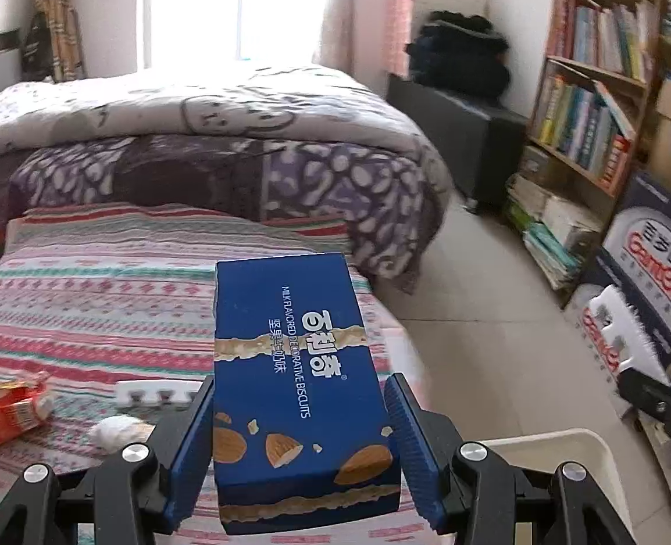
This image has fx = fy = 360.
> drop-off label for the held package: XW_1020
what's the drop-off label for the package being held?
the drop-off label for the held package is XW_1020.
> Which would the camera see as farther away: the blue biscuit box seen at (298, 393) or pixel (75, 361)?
Looks like pixel (75, 361).
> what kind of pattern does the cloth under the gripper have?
it has red, white, green and grey stripes with small woven-looking designs.
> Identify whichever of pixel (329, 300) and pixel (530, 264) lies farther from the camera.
Pixel (530, 264) is deeper.
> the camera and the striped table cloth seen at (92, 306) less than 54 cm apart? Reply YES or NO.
YES
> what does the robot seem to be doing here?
picking up a snack box
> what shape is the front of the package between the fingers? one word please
rectangular
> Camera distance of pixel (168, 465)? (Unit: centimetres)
I'd estimate 6.7 cm.
